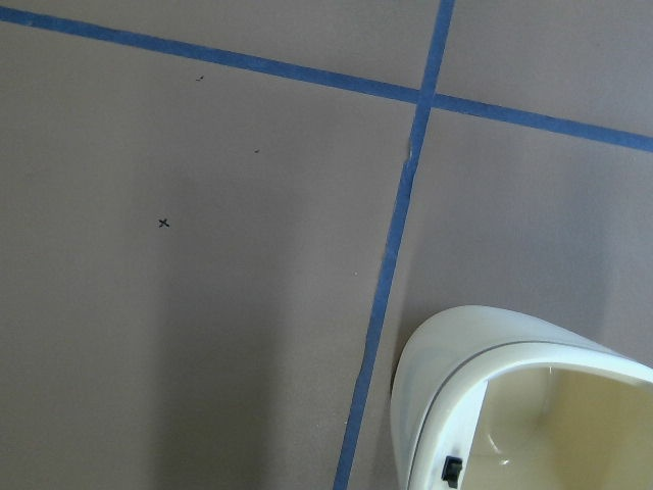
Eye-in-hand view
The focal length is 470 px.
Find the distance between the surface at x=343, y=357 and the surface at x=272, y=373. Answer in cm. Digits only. 5.4
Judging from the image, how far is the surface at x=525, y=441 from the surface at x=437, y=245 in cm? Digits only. 15.7
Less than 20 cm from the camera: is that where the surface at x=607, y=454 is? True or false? False.
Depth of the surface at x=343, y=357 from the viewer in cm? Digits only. 34.9
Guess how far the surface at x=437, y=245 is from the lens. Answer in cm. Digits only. 34.2
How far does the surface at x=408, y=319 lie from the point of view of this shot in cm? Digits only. 34.6
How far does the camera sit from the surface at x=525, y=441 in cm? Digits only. 34.4
